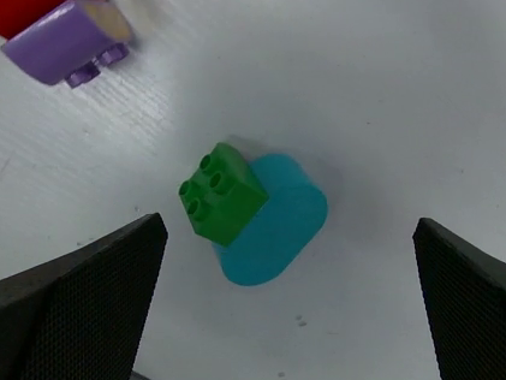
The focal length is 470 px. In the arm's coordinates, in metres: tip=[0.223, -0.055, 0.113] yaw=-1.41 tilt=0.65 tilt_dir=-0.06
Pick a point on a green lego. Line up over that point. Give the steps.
Green lego: at (224, 195)
Spot straight below the gripper: (264, 152)
Gap right in the picture ~ -0.022 m
Gap up in the picture ~ -0.010 m
Picture right, in the arm's axes = (cos(yaw), sin(yaw)) = (cos(-1.41), sin(-1.41)) = (0.160, -0.987)
Picture up, in the arm's axes = (-sin(yaw), cos(yaw)) = (0.987, 0.160)
Move = gap right * picture right + gap up * picture up = -0.022 * (0.160, -0.987) + (-0.010) * (0.987, 0.160) = (-0.013, 0.020) m
Goal = tip + move = (0.223, -0.055) + (-0.013, 0.020) = (0.210, -0.035) m
Length of the move = sqrt((-0.013)**2 + 0.020**2) = 0.024 m
Lined up before moving (within 0.02 m)? 0.024 >= 0.02, so no
